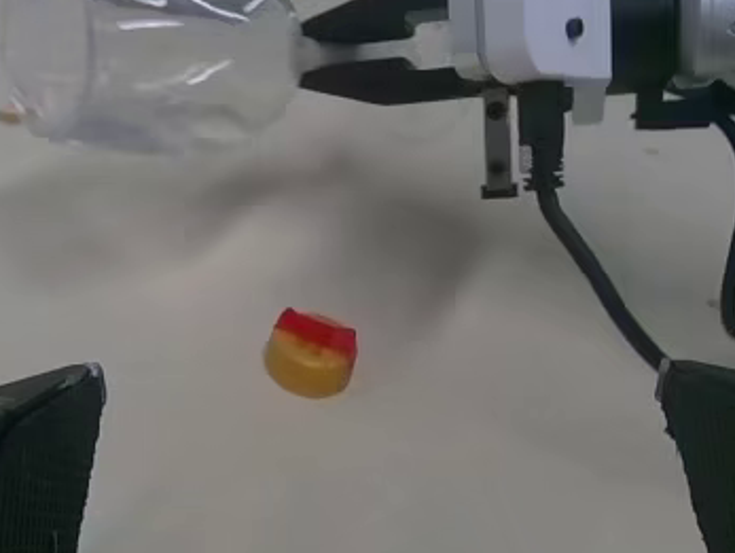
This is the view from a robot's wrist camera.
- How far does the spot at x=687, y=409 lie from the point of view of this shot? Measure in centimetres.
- 9.8 centimetres
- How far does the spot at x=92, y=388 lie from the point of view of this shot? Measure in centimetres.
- 9.7 centimetres
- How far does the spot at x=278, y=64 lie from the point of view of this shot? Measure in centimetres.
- 29.4 centimetres
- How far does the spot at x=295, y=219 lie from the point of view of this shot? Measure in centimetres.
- 35.2 centimetres
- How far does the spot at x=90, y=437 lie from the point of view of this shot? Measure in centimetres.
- 9.6 centimetres
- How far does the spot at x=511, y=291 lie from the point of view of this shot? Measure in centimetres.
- 34.6 centimetres
